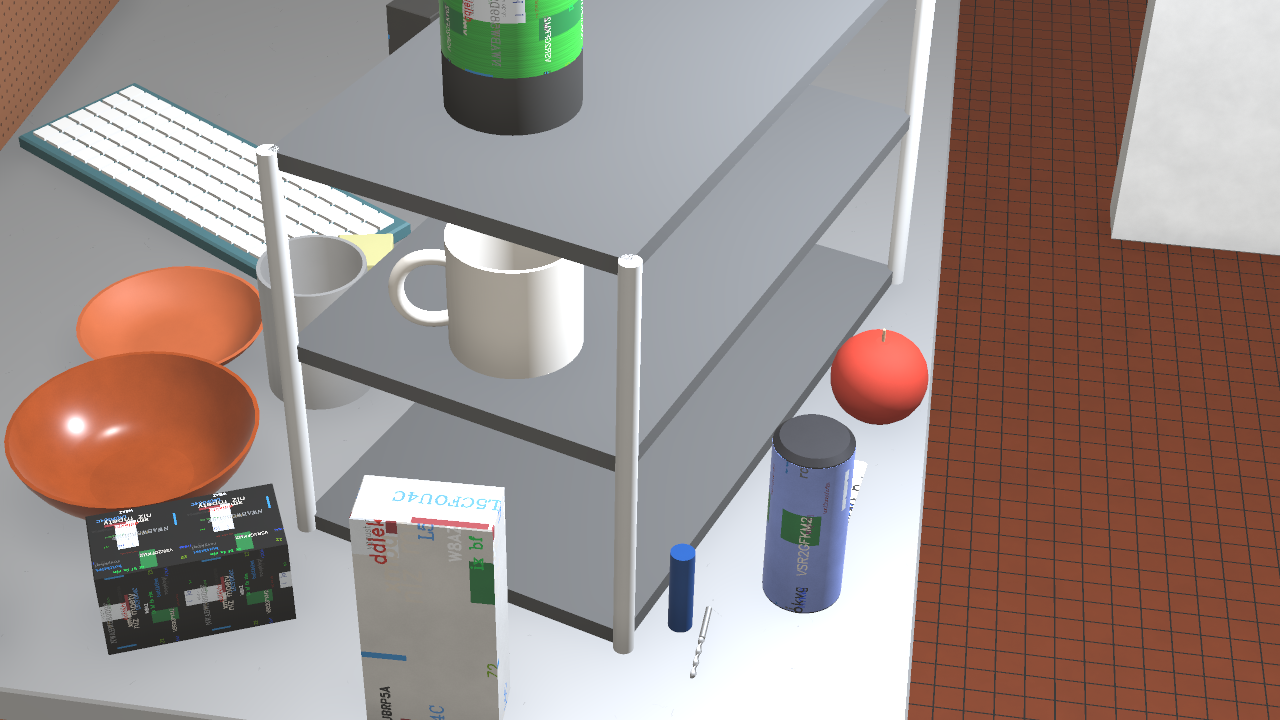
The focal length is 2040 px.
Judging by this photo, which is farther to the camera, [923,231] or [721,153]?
[923,231]

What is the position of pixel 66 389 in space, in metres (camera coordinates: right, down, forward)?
(-0.413, 0.021, 1.471)

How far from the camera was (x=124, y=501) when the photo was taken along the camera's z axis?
1.431 m

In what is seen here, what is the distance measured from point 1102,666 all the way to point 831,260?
0.882 m

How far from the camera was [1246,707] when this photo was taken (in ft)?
7.532

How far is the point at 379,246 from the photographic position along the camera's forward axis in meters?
1.621

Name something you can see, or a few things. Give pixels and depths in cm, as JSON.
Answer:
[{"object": "can", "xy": [808, 512], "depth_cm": 130.0}]

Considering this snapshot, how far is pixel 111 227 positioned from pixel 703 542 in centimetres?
62.1

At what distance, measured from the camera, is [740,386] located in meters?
1.535

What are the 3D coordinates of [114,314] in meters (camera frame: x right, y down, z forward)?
(-0.410, -0.036, 1.593)

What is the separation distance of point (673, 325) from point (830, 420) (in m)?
0.124

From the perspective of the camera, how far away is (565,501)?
1427mm

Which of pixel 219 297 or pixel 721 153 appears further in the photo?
pixel 219 297

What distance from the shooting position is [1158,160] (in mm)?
2959

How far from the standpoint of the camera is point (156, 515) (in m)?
1.325

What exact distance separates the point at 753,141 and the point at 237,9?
91.7 centimetres

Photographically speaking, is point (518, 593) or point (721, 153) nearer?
point (721, 153)

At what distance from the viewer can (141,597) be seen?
129.6 cm
